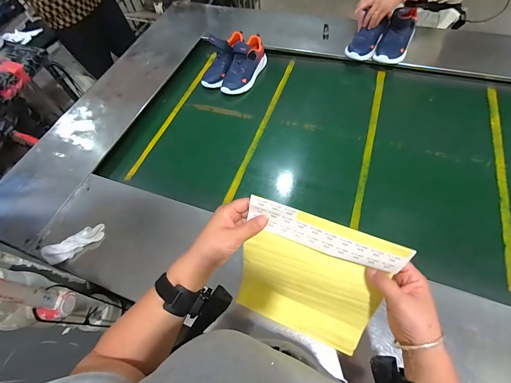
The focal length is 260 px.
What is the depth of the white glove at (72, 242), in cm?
68.4
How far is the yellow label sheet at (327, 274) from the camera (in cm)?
40.0
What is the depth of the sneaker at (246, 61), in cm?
101.3
